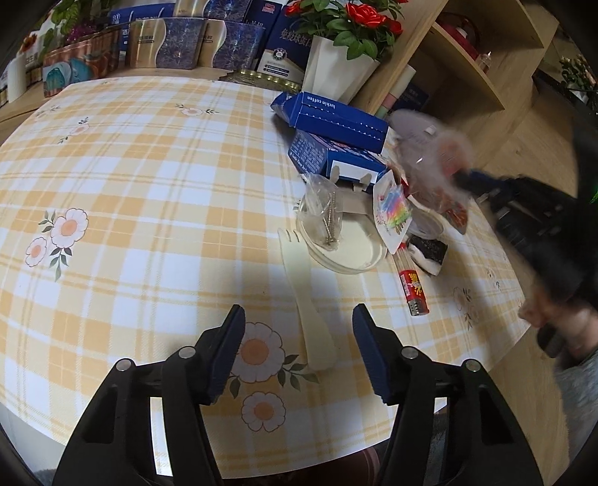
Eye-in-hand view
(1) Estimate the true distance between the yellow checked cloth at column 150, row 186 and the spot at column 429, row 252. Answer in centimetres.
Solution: 29.4 centimeters
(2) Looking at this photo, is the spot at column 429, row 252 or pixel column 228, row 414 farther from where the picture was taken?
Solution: the spot at column 429, row 252
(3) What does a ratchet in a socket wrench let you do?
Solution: It lets you keep turning a fastener in one direction by swinging the handle back and forth without taking the tool off.
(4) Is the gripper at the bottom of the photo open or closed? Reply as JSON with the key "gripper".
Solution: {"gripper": "open"}
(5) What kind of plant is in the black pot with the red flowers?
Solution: The pot is white, not black.
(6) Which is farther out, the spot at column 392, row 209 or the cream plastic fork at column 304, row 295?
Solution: the spot at column 392, row 209
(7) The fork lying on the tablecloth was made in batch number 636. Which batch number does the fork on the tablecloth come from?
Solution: The fork comes from batch number 636.
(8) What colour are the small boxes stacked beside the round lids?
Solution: The boxes are blue.
